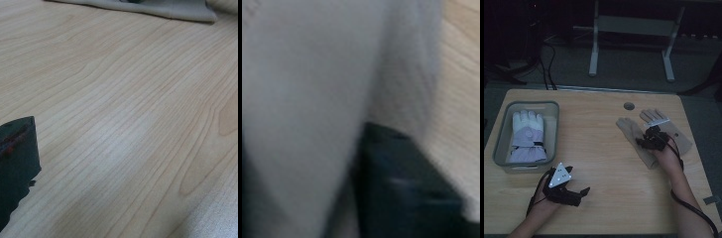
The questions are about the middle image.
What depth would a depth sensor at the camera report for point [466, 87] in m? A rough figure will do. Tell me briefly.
Close to 0.14 m.
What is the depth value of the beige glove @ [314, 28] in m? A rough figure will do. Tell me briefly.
It's roughly 0.10 m from the lens.
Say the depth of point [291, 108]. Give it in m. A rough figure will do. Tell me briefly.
That's 0.09 m.
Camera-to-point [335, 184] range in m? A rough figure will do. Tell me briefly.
Depth: 0.09 m.
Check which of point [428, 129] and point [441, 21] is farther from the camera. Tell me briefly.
It would be point [441, 21].
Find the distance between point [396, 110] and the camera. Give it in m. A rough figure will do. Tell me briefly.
Roughly 0.11 m from the viewpoint.
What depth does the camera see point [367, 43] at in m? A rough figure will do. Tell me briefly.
Depth: 0.10 m.
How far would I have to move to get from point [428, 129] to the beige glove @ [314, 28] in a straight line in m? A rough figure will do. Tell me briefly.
It comes to 0.04 m.
